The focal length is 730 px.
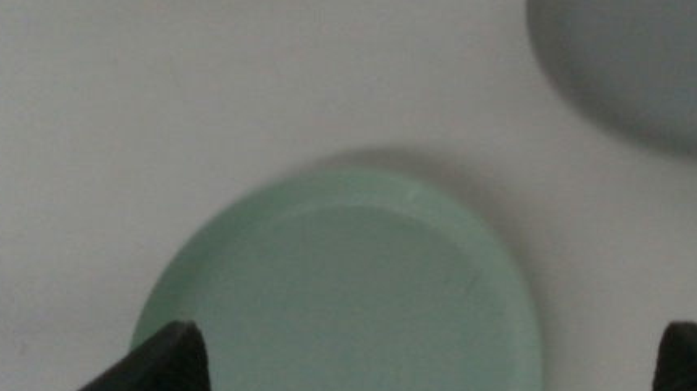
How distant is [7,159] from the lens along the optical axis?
435 millimetres

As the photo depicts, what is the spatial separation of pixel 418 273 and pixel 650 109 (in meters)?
0.135

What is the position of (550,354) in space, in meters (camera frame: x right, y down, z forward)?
(0.085, 0.067, 0.306)

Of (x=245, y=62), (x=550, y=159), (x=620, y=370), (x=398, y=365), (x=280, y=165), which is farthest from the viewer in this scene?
(x=245, y=62)

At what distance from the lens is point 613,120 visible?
343 mm

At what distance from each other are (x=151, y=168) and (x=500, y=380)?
22.0cm

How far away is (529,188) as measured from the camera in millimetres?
342

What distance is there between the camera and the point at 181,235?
0.383 m

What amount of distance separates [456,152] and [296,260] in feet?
0.313

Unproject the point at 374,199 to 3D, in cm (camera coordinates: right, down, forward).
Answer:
(1.3, 0.2, 36.1)

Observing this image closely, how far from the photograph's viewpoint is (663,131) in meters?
0.333

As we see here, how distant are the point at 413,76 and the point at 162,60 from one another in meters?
0.156

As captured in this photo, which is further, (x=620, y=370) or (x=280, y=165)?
(x=280, y=165)

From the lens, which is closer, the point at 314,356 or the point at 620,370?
the point at 620,370

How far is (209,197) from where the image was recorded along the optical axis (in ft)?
1.275

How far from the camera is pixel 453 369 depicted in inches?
12.23

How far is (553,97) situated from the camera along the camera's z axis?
0.359m

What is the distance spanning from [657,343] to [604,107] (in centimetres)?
11.5

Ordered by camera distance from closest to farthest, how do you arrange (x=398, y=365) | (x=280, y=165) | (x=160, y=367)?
(x=160, y=367)
(x=398, y=365)
(x=280, y=165)

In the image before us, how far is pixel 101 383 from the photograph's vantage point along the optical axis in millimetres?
96

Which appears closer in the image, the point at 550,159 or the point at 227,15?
the point at 550,159

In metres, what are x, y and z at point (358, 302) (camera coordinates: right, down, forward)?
(0.005, 0.050, 0.337)

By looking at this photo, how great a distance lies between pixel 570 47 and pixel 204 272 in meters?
0.215
